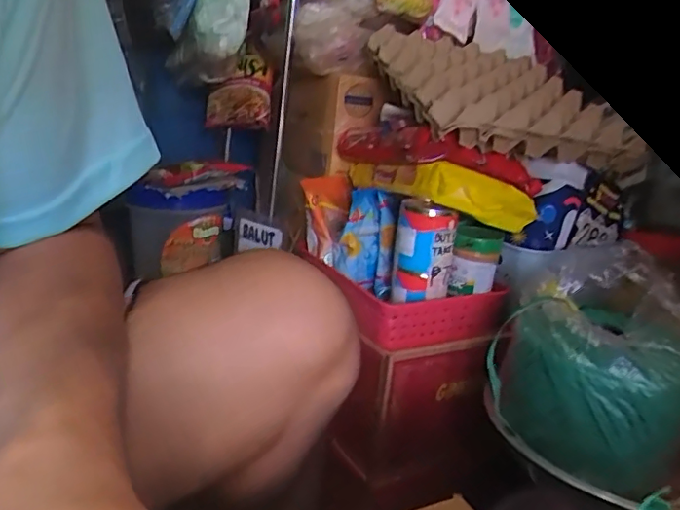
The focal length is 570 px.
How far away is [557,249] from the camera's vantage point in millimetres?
810

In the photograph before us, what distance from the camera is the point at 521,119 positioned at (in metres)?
0.687

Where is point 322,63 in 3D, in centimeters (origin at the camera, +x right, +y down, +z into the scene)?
(-2.6, -28.7, 85.0)

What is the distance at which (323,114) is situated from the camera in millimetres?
905

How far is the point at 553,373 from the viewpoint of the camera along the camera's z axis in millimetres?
567

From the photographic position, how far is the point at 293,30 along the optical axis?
33.97 inches

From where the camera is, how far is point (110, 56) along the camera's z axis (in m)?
0.312

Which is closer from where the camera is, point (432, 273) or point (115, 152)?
point (115, 152)

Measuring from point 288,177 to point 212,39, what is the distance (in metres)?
0.252

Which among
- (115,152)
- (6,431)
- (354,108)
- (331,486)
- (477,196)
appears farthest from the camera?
(354,108)

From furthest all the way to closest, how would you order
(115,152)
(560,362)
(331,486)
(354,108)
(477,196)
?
(354,108), (331,486), (477,196), (560,362), (115,152)

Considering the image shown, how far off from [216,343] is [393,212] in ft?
1.541

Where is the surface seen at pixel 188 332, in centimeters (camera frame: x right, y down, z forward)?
(-10.1, 5.1, 37.6)

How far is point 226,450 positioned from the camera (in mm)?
349

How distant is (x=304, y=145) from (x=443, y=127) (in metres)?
0.371

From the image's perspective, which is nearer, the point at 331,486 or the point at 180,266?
the point at 331,486

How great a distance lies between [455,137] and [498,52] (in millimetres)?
332

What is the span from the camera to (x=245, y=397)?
1.156 ft

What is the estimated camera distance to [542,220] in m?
0.745

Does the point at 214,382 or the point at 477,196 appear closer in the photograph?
the point at 214,382

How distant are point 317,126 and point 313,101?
0.045m

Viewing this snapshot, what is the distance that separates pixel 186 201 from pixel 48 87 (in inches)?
27.27

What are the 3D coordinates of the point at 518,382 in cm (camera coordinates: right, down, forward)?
(20.5, 14.6, 64.9)
